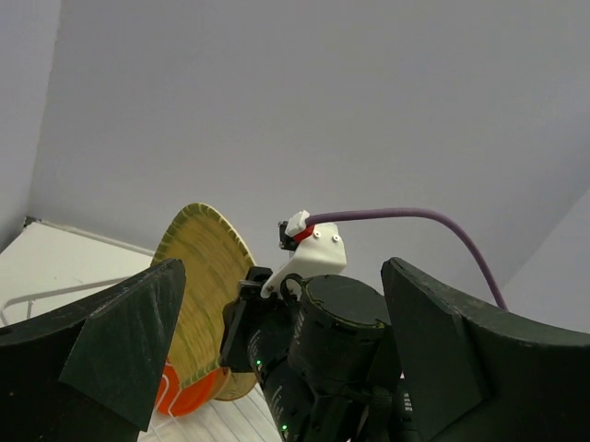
Prompt: Determine the additional camera distance of the spot at 487,19 over the spot at 123,368.
Response: 0.567 meters

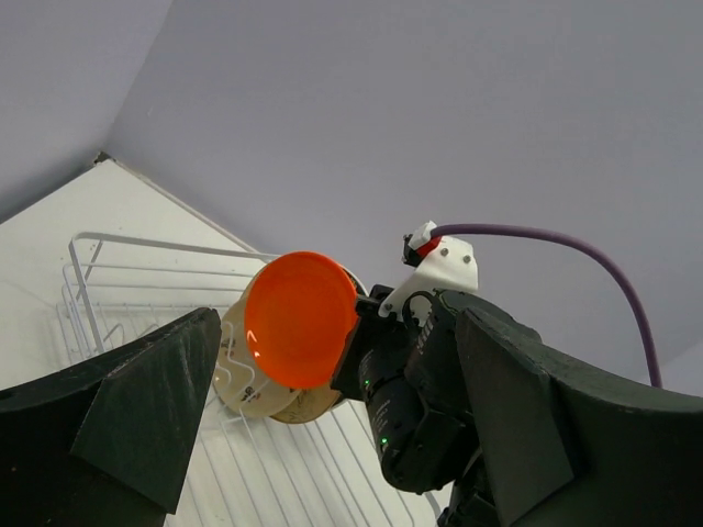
Prompt: Determine the additional camera distance of the spot at 529,323 over the spot at 255,430.
Response: 0.381 meters

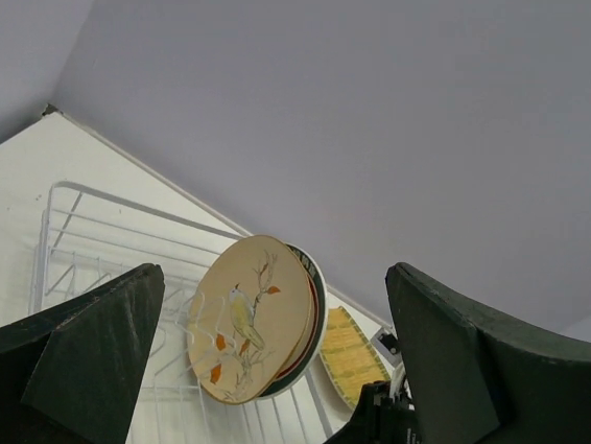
Prompt: Determine the additional camera distance of the spot at 88,196 over the spot at 48,316.
Response: 0.514 meters

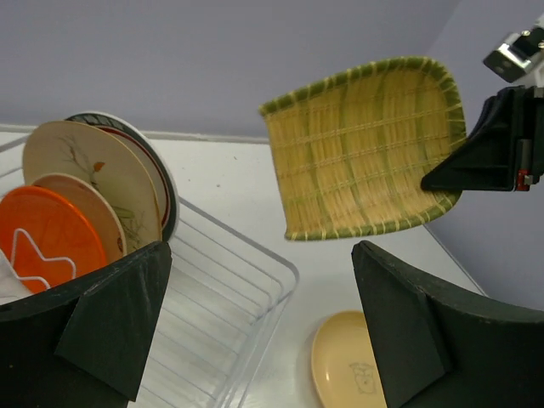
Prompt: Determine the additional camera distance of the spot at 242,131 over the spot at 34,48.
Response: 0.312 meters

